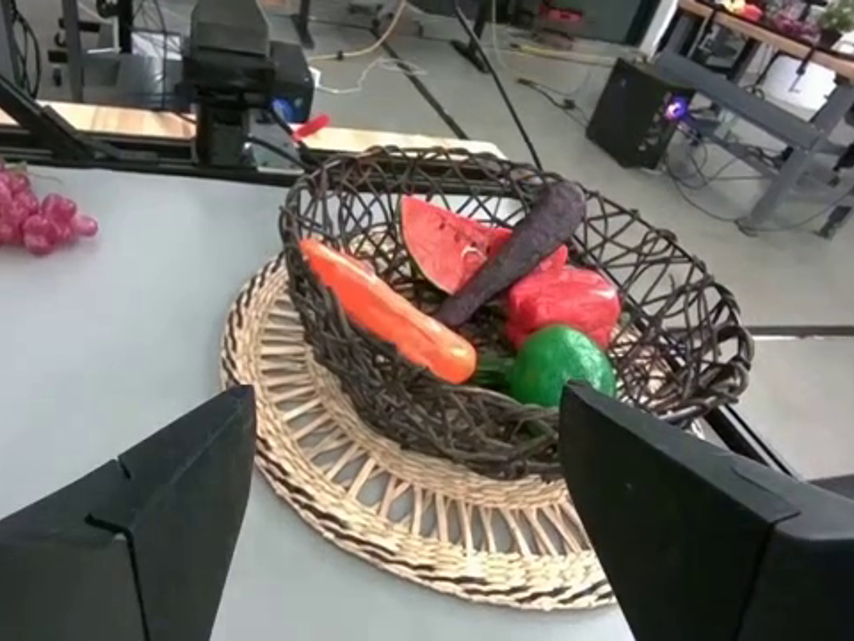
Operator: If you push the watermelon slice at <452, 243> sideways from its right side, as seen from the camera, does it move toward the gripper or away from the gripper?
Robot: toward the gripper
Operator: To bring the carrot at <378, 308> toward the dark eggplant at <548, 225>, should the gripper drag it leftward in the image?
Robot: no
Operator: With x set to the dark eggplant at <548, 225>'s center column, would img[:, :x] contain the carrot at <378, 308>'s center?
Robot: yes
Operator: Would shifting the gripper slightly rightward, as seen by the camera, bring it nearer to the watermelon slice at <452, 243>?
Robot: yes
